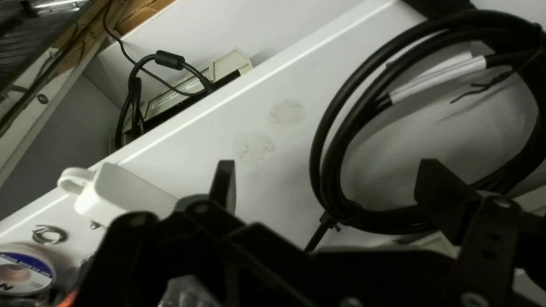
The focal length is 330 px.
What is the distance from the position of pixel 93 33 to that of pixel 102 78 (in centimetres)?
6.3

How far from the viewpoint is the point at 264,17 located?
468 mm

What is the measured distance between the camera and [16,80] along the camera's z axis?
12.50 inches

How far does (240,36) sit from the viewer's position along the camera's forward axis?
18.91 inches

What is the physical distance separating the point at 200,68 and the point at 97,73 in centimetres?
15.1

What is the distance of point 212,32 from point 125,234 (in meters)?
0.429

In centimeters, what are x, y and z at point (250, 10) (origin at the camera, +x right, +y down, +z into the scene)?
(-3.2, -20.0, 46.1)

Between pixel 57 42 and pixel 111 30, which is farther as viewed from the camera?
pixel 111 30

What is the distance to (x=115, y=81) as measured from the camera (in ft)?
1.659

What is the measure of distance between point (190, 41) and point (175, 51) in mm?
29

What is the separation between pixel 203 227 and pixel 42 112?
307mm

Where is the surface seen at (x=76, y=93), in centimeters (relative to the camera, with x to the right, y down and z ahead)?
(-26.7, -8.1, 45.4)

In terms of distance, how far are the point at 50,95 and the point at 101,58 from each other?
0.528 feet

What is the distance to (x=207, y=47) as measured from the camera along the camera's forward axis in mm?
486

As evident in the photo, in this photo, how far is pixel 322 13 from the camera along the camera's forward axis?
47.3cm

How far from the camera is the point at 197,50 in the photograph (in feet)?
1.602

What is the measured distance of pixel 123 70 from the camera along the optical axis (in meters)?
0.500

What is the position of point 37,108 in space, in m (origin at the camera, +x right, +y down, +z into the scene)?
(-0.226, -0.043, 0.320)

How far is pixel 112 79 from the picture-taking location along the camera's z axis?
50.3 centimetres
